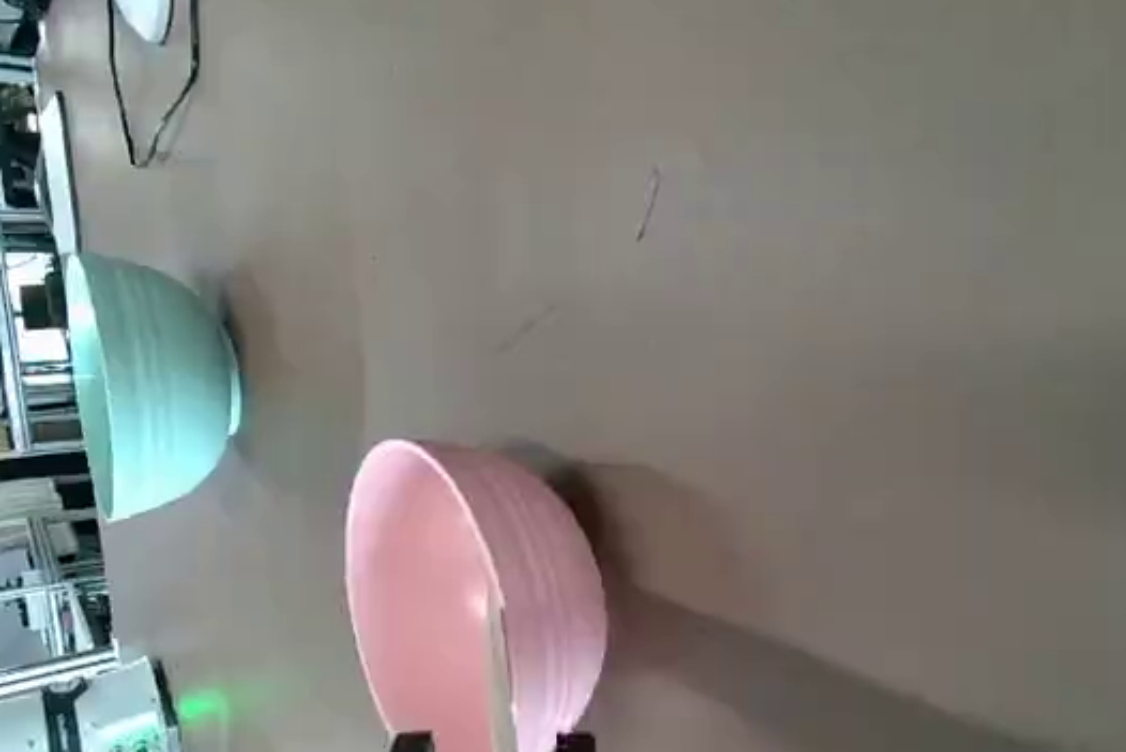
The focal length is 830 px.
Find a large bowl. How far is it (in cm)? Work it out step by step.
Position in the image: (157, 376)
Opposite edges: (140, 266), (173, 498)
Apparent size = √((173 − 140)² + (498 − 266)²) = 234 px
Physical size ≈ 16.3 cm
Depth = focal length × physical size ÷ apparent size = 830 × 16.3 ÷ 234 = 57.8 cm
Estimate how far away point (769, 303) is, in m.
0.206
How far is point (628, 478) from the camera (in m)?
0.261
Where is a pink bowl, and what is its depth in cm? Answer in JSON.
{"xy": [427, 553], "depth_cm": 31.9}
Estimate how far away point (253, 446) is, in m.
0.623
